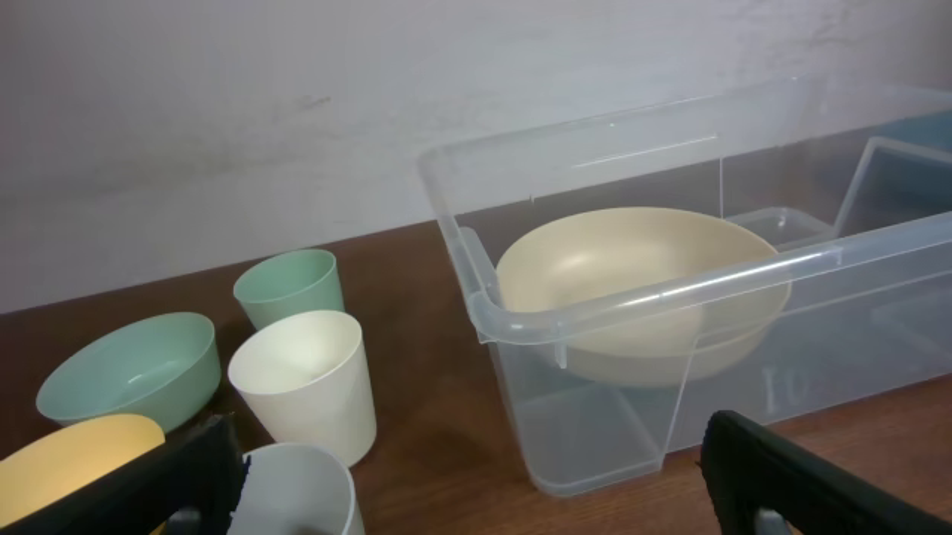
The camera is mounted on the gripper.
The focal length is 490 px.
To point right at the yellow bowl at 78,454, I need to shift twenty-five centimetres to the left and seventeen centimetres down.
To reach the pale green bowl at 146,372, the hand has to go left.
The forward offset of the yellow bowl at 78,454 from the gripper's fingertips along the tool axis is fifteen centimetres.
